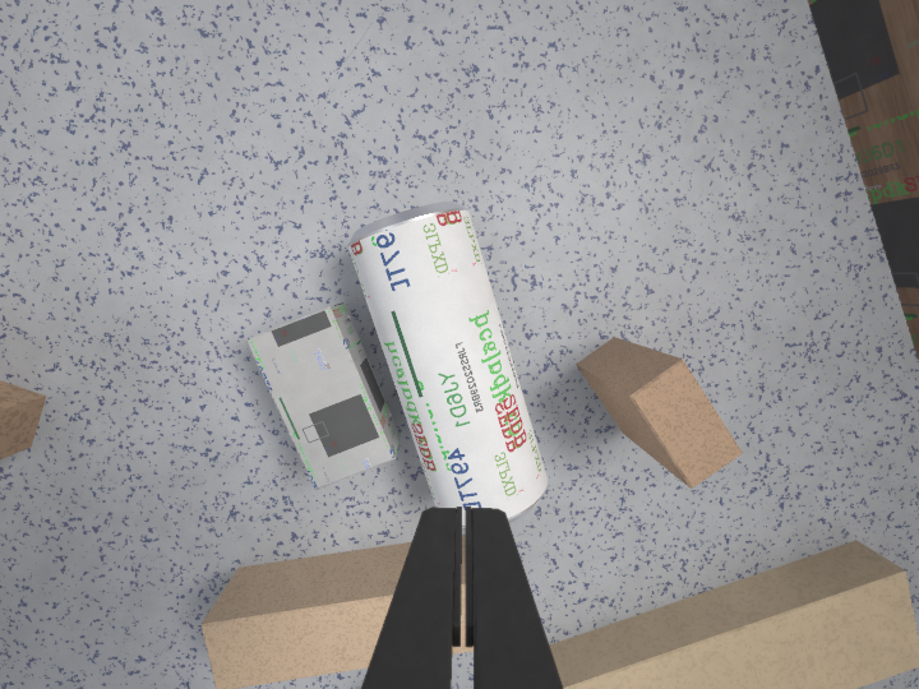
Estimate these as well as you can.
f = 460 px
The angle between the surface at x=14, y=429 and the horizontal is 90°.
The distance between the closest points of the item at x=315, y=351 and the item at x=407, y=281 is 1.0 centimetres.
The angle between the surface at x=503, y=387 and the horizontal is 43°.
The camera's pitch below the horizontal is 81°.
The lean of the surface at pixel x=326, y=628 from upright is 90°.
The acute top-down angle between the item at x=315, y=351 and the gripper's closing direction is 69°.
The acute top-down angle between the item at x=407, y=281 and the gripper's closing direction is 73°.
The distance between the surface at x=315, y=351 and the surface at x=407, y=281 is 5.3 centimetres.
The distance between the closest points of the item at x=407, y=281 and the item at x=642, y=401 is 3.3 centimetres.
